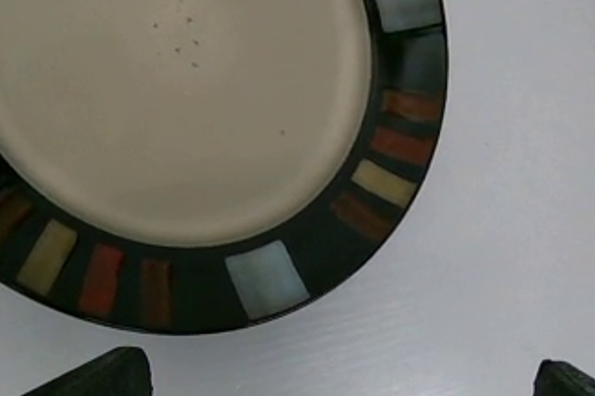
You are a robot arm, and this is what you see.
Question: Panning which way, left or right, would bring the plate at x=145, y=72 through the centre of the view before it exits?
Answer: left

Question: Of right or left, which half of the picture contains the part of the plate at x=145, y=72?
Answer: left

